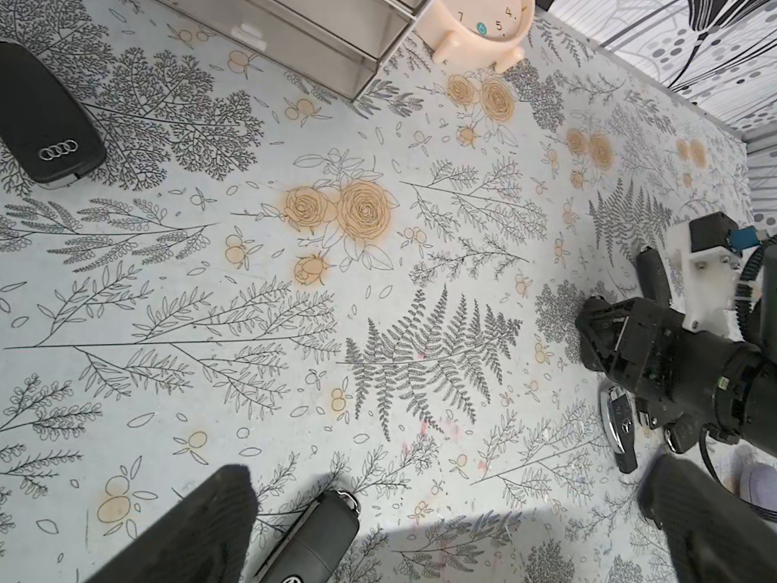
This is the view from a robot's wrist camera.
The car key at [298, 569], the Audi key at [39, 119]: which is nearer to the fingertips?
Answer: the car key
